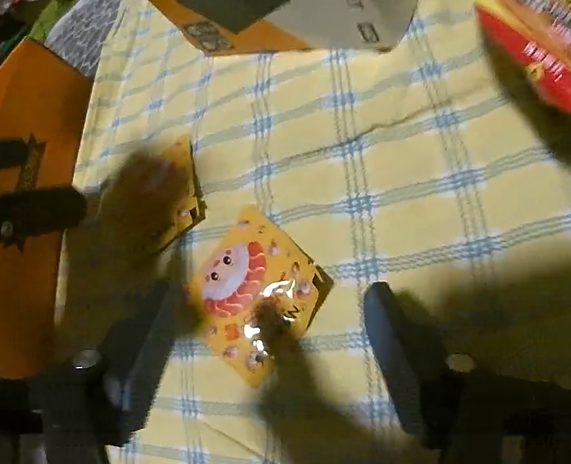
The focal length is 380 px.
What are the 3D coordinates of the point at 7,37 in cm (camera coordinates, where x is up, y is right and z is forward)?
(86.7, -130.7, 126.9)

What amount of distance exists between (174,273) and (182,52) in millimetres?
173

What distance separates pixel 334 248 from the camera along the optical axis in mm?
163

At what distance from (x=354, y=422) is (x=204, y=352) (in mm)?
80

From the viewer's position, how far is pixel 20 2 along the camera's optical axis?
0.962 meters

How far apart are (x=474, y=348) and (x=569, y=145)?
8.8cm

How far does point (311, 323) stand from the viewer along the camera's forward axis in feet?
0.518

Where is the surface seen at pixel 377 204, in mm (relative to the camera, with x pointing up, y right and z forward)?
(11, 39, 158)

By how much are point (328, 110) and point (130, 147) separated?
0.153 meters

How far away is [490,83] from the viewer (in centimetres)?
14.4

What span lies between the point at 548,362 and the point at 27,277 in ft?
1.023

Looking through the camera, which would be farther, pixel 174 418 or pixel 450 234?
pixel 174 418

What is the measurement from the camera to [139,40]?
1.023 feet

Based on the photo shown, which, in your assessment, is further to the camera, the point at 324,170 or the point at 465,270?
the point at 324,170

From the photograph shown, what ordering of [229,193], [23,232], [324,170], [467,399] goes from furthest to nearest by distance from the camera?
1. [229,193]
2. [324,170]
3. [23,232]
4. [467,399]

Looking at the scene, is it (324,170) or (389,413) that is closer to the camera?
(389,413)

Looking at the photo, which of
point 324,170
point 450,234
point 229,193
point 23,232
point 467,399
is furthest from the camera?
point 229,193

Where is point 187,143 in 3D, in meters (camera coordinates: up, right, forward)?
(0.052, -0.059, 0.220)

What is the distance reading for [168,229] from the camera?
0.209 metres

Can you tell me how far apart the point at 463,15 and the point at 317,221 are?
129mm

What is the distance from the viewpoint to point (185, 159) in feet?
0.708

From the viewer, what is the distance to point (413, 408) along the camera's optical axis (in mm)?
75

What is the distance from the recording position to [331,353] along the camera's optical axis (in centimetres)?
15.0
